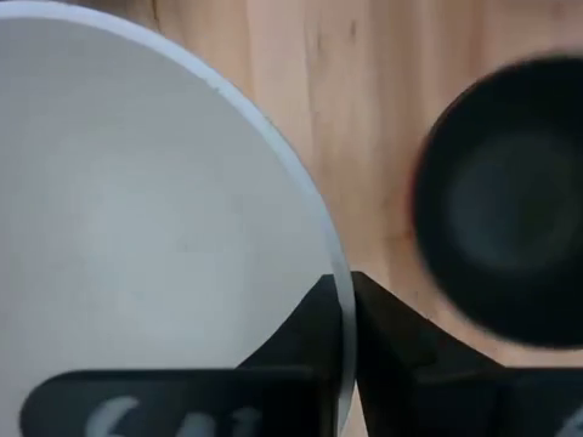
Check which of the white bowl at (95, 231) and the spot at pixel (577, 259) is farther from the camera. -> Farther: the spot at pixel (577, 259)
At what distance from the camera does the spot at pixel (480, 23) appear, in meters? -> I'd say 0.274 meters.
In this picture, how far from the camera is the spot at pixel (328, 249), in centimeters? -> Around 8.9 centimeters.
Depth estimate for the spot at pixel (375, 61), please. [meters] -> 0.291 meters from the camera.
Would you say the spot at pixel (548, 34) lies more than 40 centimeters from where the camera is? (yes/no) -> no
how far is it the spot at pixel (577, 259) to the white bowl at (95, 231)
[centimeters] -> Best guess: 29.0 centimeters.
